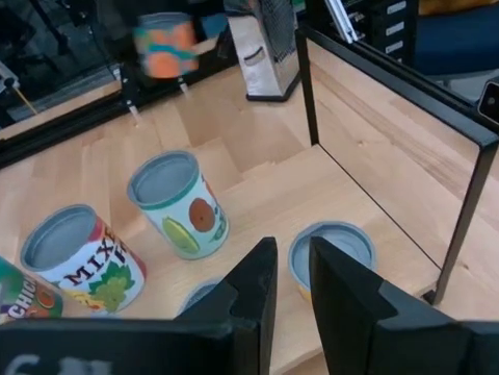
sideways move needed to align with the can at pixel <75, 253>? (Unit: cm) 15.0 left
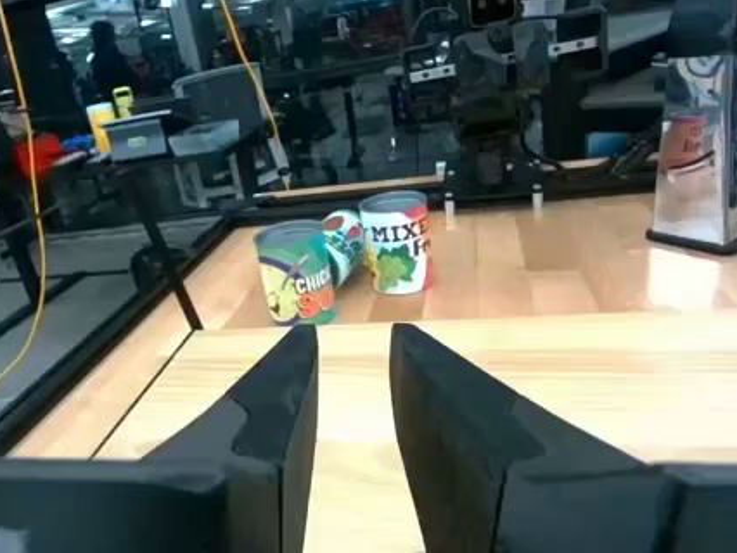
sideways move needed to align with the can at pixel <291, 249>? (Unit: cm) 1.8 left
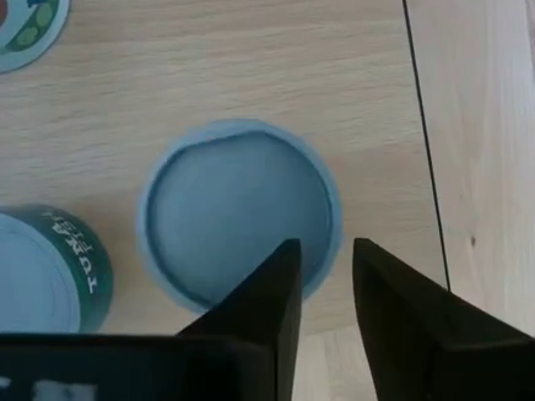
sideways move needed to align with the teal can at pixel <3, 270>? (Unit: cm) 9.9 left
